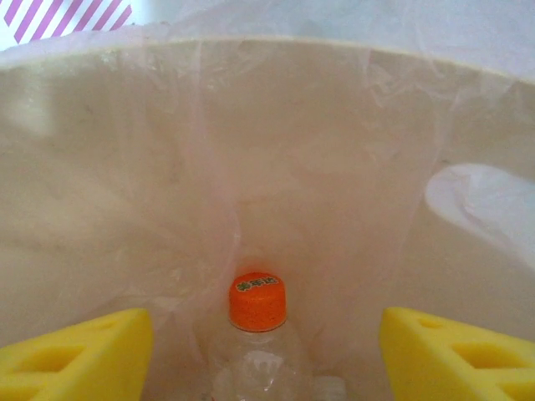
I need the width of the orange cap @ (257, 302). 2.9cm.
Find the depth of the lined bin @ (334, 167). 11.5cm.
